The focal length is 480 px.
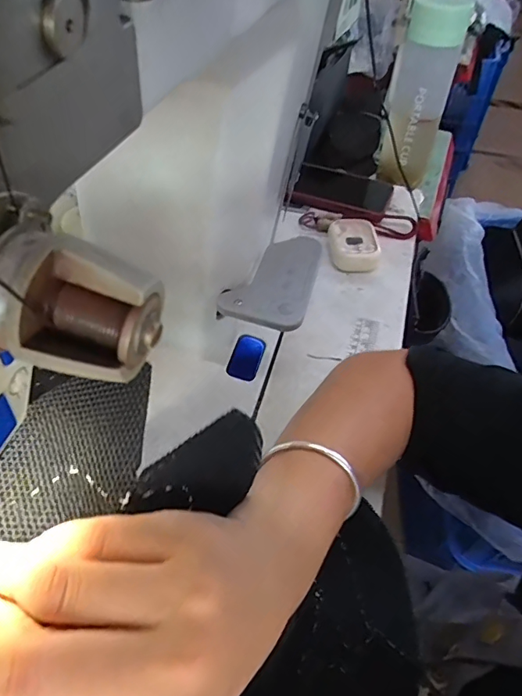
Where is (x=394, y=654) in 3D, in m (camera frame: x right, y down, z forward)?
(0.079, 0.181, 0.282)

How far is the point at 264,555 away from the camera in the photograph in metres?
0.195

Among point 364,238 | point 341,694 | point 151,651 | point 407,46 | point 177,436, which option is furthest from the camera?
point 407,46

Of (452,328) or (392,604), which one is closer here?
(392,604)

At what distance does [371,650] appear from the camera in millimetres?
282

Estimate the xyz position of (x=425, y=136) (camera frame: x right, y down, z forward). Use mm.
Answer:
(229, -294, 665)

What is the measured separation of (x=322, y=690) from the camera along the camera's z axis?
26.7cm

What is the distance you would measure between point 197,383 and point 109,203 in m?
0.172

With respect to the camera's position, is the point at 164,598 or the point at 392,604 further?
the point at 392,604

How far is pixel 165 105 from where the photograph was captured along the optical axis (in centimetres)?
27.1

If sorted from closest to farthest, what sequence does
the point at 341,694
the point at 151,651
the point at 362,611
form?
1. the point at 151,651
2. the point at 341,694
3. the point at 362,611

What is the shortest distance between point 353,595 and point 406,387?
0.445 ft

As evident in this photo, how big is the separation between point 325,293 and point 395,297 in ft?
0.253

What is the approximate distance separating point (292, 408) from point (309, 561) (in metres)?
0.232

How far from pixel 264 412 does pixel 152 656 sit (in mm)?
302

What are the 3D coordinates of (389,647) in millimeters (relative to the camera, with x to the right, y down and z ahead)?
(77, 178, 285)

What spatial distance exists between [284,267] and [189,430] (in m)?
0.163

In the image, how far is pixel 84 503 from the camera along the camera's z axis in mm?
166

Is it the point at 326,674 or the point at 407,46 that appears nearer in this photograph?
the point at 326,674

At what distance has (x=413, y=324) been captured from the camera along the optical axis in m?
0.521

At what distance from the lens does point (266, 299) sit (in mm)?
386

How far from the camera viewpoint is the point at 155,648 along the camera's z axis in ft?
0.442

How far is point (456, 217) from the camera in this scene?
0.810 metres
